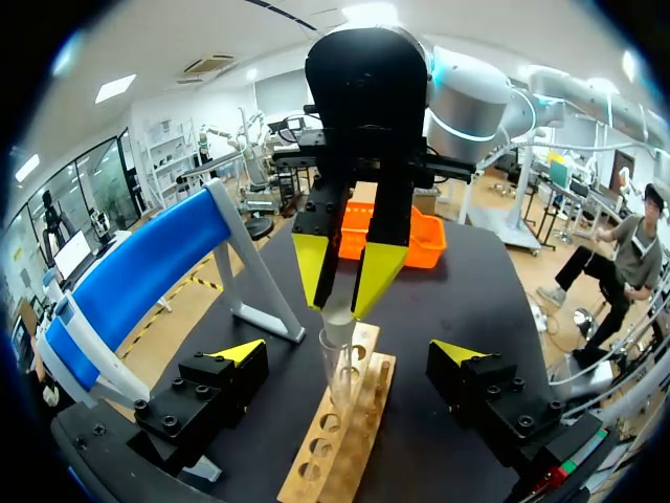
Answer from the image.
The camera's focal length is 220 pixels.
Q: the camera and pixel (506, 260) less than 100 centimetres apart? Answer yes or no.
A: Yes.
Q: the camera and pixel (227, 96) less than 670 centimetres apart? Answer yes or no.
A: Yes.
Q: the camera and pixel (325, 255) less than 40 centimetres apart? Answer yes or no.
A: Yes.
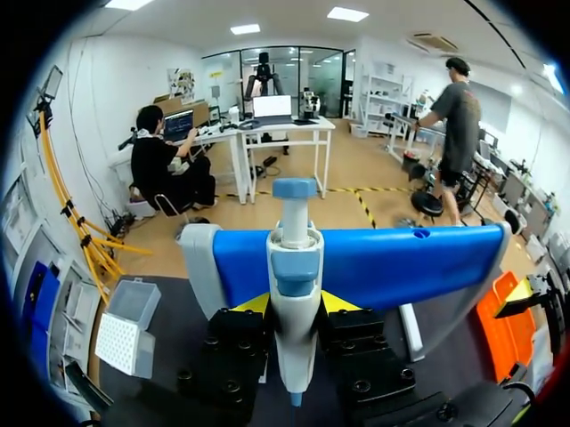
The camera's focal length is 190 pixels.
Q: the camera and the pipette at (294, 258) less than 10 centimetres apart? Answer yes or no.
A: Yes.
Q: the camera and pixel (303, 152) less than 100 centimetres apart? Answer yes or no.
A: No.
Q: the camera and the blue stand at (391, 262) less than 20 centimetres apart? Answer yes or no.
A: Yes.
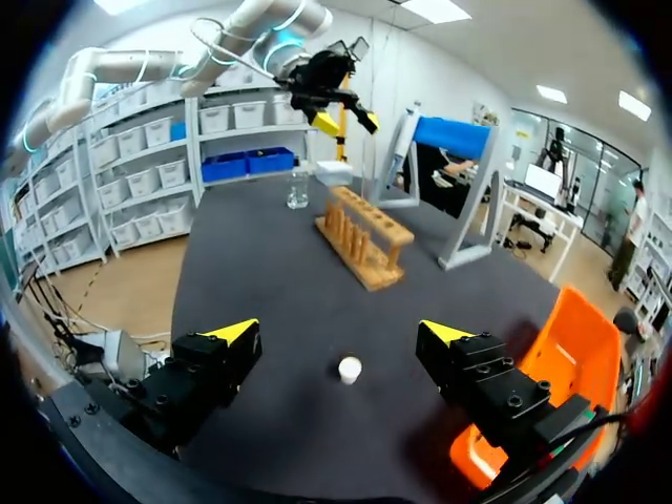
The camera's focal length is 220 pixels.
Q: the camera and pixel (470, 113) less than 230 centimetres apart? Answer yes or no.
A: No.
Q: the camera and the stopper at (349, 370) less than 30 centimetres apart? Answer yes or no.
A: Yes.
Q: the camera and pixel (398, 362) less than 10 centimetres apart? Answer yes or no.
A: No.
